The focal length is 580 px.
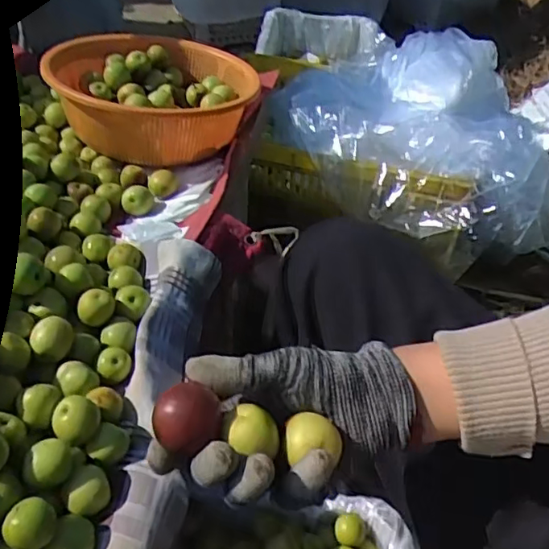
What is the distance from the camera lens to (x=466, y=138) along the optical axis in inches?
38.94

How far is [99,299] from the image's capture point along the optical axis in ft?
1.74

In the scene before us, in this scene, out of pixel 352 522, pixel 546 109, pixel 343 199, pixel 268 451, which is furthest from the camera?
pixel 546 109

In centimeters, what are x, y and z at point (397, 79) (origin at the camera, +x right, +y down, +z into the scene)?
(22.7, -36.1, 107.7)

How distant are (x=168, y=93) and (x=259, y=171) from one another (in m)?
0.34

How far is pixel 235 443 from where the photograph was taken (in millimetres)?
304

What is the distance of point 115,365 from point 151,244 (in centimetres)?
17.7

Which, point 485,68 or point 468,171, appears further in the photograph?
point 485,68

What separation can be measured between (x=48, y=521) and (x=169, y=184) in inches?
17.01

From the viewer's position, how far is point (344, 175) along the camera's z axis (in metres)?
0.99

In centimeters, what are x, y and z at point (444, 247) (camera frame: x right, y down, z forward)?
(27.6, -4.4, 94.2)

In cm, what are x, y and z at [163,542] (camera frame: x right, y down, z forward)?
(-8.0, 19.2, 41.6)

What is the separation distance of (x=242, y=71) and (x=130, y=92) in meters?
0.17

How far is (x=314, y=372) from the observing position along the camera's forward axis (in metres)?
0.33

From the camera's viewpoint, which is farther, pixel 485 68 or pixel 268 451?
pixel 485 68

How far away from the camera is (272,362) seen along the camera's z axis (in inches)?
12.83

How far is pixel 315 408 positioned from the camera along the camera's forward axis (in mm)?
328

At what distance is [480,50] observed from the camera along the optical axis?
1.10 metres

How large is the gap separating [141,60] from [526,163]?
61.9cm

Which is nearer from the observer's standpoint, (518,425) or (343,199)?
(518,425)

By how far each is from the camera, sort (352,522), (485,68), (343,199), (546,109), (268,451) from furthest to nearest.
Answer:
1. (546,109)
2. (485,68)
3. (343,199)
4. (352,522)
5. (268,451)

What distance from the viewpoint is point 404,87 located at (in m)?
1.06

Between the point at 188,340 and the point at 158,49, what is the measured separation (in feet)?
1.72
